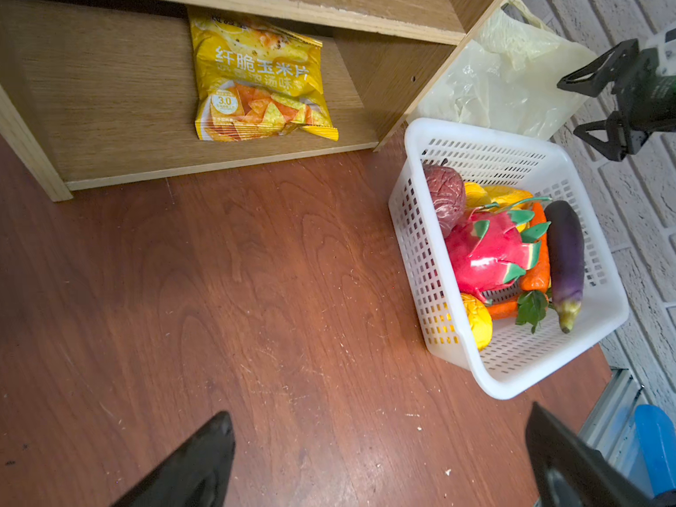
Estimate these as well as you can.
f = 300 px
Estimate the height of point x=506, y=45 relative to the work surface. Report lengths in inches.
It's 4.6 in up.

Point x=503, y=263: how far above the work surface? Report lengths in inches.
It's 3.7 in up.

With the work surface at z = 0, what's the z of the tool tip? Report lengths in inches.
The tips are 7.9 in up.

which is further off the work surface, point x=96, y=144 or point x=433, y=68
It's point x=433, y=68.

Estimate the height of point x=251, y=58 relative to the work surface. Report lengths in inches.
It's 1.6 in up.

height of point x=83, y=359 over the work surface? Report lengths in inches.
It's 0.0 in up.

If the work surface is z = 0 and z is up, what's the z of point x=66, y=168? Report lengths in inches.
Its height is 0.7 in.

